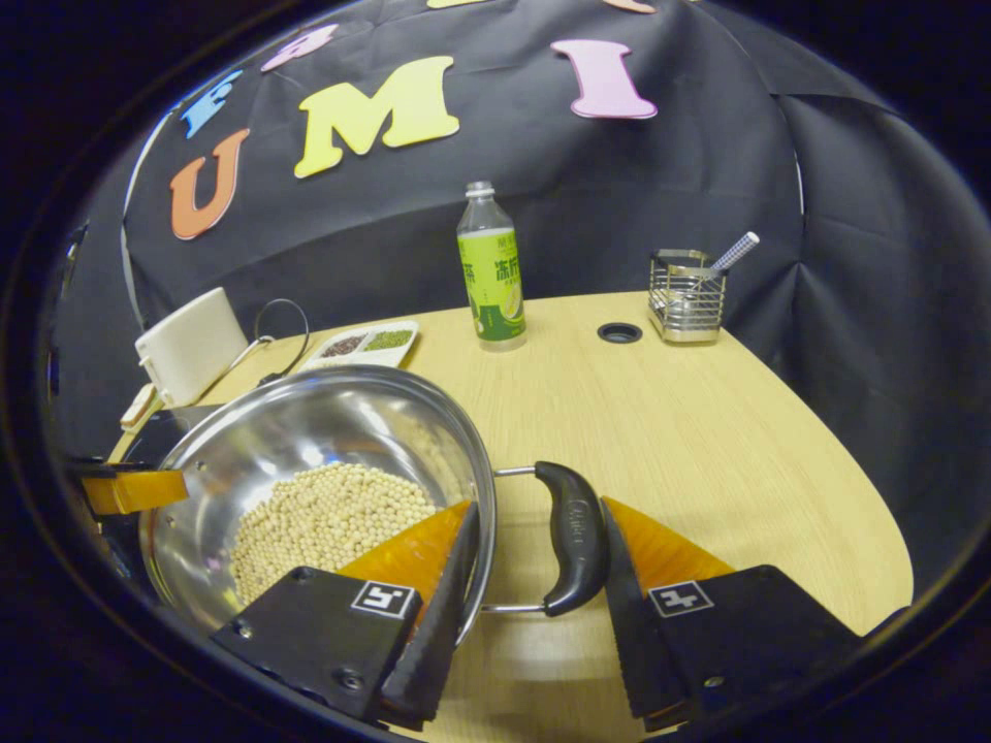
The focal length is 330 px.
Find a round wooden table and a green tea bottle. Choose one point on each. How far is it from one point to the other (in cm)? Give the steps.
Round wooden table: at (694, 433), depth ≈ 24.0 cm
Green tea bottle: at (491, 267), depth ≈ 32.6 cm
Difference across the image ≈ 24.9 cm
Depth difference = 32.6 − 24.0 = 8.6 cm
Distance = √(difference across the image² + depth difference²) = √(24.9² + 8.6²) = 26.3 cm
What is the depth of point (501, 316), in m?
0.362
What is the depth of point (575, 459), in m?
0.234
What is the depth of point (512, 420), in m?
0.279
